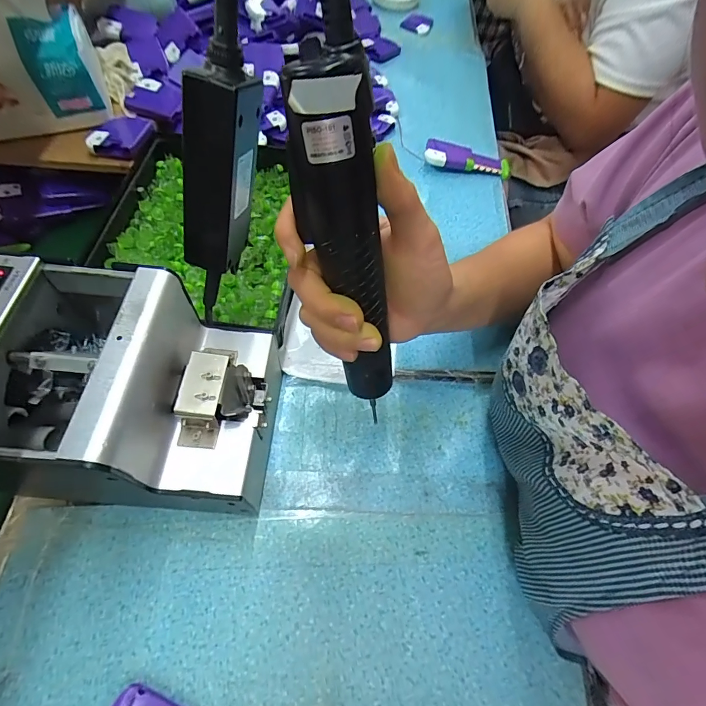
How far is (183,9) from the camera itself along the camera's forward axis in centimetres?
47.4

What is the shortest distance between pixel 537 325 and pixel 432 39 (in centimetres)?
79.3

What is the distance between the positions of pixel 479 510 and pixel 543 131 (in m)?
0.747

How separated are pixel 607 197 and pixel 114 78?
0.516m

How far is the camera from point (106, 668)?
268 millimetres

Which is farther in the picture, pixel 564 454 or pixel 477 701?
pixel 477 701

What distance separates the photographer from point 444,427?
0.369 metres

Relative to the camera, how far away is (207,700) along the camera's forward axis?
26.5 cm

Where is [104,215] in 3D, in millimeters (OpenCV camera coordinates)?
(-287, -159, 463)

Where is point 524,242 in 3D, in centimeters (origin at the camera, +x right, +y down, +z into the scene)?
(15.2, -9.8, 35.6)

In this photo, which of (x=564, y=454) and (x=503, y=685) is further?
(x=503, y=685)

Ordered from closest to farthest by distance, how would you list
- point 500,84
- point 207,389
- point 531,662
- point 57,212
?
point 207,389
point 531,662
point 57,212
point 500,84

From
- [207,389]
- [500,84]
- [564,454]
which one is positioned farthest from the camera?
[500,84]

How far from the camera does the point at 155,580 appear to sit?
0.967 ft

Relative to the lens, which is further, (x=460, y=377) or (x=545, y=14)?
(x=545, y=14)

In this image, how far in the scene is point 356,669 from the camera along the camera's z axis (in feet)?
0.915

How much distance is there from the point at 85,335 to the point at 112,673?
0.233 metres

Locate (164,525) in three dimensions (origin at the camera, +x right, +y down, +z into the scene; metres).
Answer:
(-0.147, 0.134, 0.312)

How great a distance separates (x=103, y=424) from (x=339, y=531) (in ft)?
0.643

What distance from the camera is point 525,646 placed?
0.962ft

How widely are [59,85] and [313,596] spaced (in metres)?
0.513

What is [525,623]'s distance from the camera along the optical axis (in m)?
0.300

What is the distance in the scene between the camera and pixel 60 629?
277mm
